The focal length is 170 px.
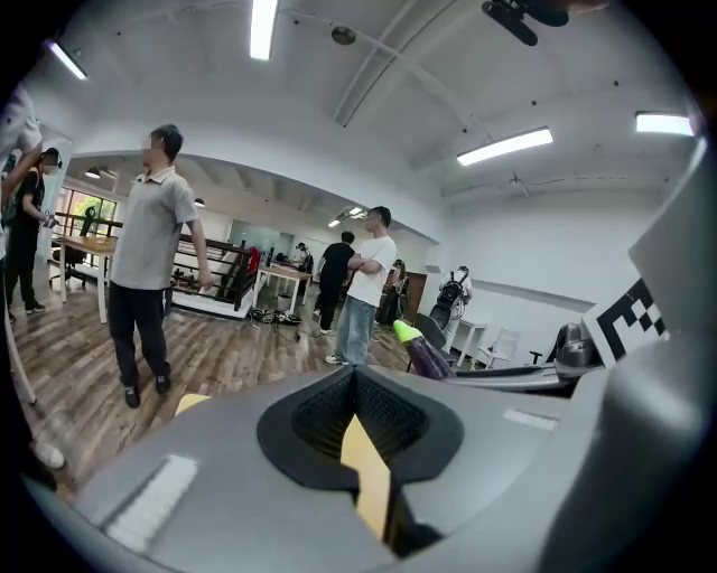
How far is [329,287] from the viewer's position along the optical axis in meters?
2.636

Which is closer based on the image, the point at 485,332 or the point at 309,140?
the point at 309,140

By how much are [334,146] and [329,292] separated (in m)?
2.461

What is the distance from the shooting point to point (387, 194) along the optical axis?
9.544 ft

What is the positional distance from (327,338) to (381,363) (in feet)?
2.841

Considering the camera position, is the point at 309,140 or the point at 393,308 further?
the point at 393,308

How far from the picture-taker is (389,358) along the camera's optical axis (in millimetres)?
2381

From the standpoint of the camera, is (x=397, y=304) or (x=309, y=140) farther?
(x=397, y=304)

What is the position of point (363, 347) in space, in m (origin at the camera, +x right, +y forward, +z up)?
(0.074, 1.559, -0.594)

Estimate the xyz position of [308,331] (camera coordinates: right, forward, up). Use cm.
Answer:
(-72.5, 250.4, -71.5)

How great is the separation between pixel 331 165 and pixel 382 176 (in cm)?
98.5

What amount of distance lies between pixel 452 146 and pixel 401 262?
268.5 centimetres

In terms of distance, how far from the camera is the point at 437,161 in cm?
252.0

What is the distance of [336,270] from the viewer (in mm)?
2620

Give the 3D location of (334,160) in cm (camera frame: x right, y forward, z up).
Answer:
(-35.0, 240.0, 205.4)

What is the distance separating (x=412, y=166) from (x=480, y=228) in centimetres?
193.1

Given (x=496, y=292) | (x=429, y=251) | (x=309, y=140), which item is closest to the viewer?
(x=309, y=140)

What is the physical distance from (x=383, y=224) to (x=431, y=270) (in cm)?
290.9

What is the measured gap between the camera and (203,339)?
1421 millimetres

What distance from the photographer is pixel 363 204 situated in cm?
275.7

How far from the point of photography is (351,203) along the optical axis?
9.064 ft

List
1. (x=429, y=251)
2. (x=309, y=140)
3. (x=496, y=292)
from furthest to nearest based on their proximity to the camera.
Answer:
1. (x=429, y=251)
2. (x=496, y=292)
3. (x=309, y=140)

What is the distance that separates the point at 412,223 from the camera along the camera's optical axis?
128.18 inches
